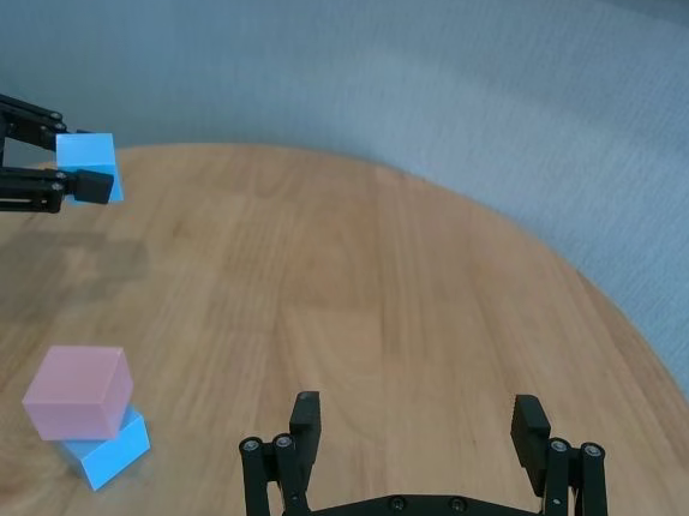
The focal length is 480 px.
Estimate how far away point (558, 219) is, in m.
0.490
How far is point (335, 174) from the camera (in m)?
0.501
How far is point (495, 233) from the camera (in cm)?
47.7
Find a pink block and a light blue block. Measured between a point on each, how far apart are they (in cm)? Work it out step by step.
Pink block: pixel (79, 391), depth ~ 19.6 cm
Light blue block: pixel (106, 450), depth ~ 21.5 cm
Difference across the image ~ 3.1 cm
Depth difference = 21.5 - 19.6 = 1.9 cm
Total distance = sqrt(difference across the image**2 + depth difference**2) = sqrt(3.1**2 + 1.9**2) = 3.6 cm
